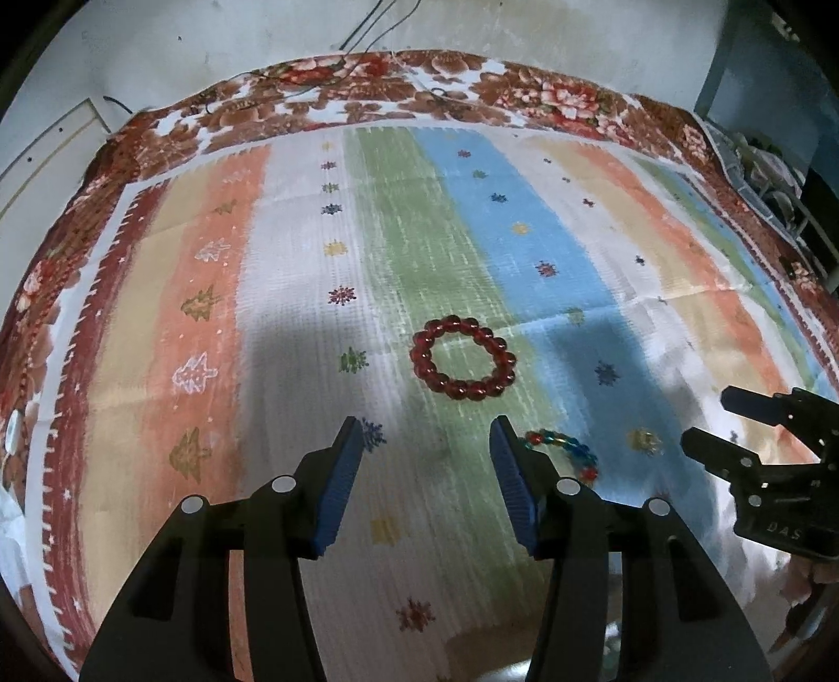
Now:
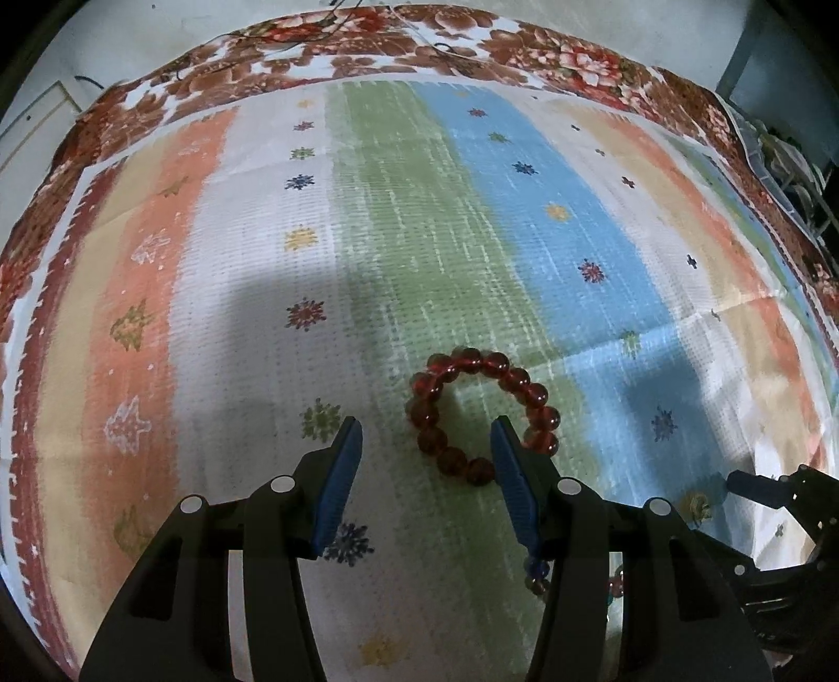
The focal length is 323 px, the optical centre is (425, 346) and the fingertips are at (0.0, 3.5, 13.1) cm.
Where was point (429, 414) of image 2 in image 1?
[425, 354]
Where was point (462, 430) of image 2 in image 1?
[447, 365]
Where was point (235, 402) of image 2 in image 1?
[290, 352]
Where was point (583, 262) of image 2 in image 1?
[540, 263]
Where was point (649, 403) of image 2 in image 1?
[592, 358]
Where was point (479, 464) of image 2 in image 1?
[457, 385]
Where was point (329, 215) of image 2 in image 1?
[355, 234]
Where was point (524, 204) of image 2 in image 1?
[495, 224]
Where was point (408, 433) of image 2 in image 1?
[411, 368]
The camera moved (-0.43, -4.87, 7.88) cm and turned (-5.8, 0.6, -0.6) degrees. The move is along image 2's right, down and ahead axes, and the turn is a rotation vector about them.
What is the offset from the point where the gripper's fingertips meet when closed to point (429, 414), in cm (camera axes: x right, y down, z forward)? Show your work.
Same point in image 1: (425, 354)
Lens distortion: small
With the camera's turn undone = (425, 354) rotated by (5.8, -0.6, 0.6) degrees = (422, 321)
Shift in y = 321 − 414 = -93 px
Pixels from centre = 321 − 346 = -25 px
Depth = (focal length × move down − pixels from centre × move ahead) ÷ shift = (323 × (-4.87) − (-25) × 7.88) ÷ (-93) = (-1573.01 − (-197)) ÷ (-93) = -1376.01 ÷ (-93) = 14.8 cm
Right of the camera = (x − centre x) × depth ÷ focal length = (429 − 425) × 14.8 ÷ 323 = 0.2 cm
Down from the camera = (y − centre y) × depth ÷ focal length = (414 − 346) × 14.8 ÷ 323 = 3.1 cm
Offset = (right, down, depth) − fingertips = (0.2, 3.1, 14.8) − (0.0, 3.5, 13.1) = (0.2, -0.4, 1.7) cm
Would closing now pinch that exact spot? no
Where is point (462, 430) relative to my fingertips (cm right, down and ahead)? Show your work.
Same point in image 1: (447, 365)
Lens distortion: small
With the camera's turn undone = (447, 365) rotated by (5.8, -0.6, 0.6) degrees = (444, 332)
Shift in y = 332 − 430 = -98 px
Pixels from centre = 332 − 346 = -14 px
Depth = (focal length × move down − pixels from centre × move ahead) ÷ shift = (323 × (-4.87) − (-14) × 7.88) ÷ (-98) = (-1573.01 − (-110.32)) ÷ (-98) = -1462.69 ÷ (-98) = 14.9 cm
Right of the camera ≈ 1.8 cm
Down from the camera ≈ 4.0 cm
Offset = (right, down, depth) − fingertips = (1.8, 4.0, 14.9) − (0.0, 3.5, 13.1) = (1.8, 0.5, 1.8) cm
Would closing now pinch that exact spot? no
